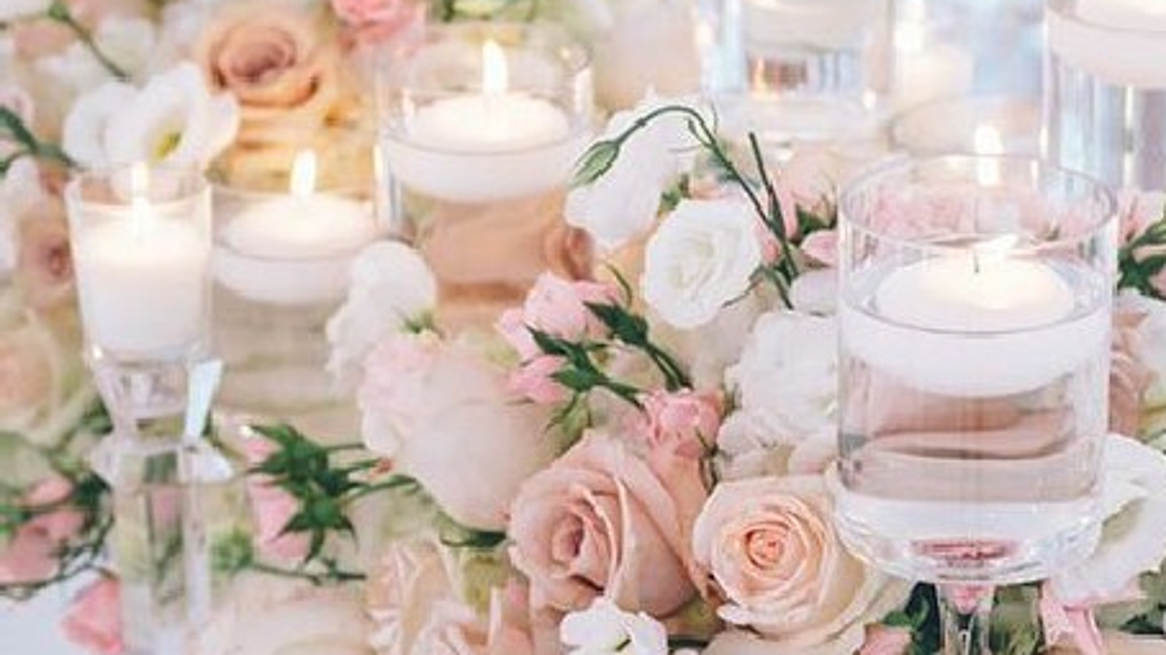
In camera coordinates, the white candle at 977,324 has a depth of 1.41 m.
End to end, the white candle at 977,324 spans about 0.07 m.
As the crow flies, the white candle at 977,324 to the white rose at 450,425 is 0.20 m.
